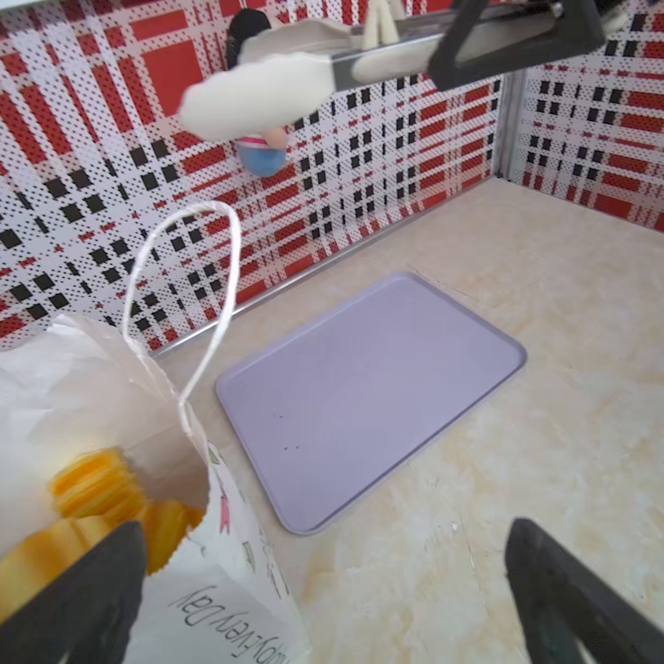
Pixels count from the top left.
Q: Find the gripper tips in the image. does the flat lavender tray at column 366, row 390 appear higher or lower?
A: higher
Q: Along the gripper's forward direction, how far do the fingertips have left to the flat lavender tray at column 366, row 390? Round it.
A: 14 in
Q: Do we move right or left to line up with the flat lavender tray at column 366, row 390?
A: right
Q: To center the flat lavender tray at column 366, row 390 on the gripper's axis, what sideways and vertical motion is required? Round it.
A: 2 in right and 8 in down
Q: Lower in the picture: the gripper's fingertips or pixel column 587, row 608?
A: pixel column 587, row 608
